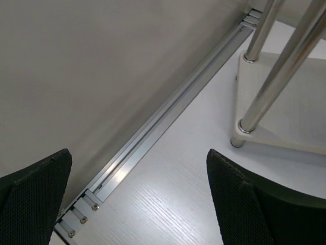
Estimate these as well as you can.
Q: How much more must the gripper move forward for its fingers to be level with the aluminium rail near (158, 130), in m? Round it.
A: 0.22
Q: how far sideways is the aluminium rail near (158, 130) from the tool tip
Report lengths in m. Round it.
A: 0.03 right
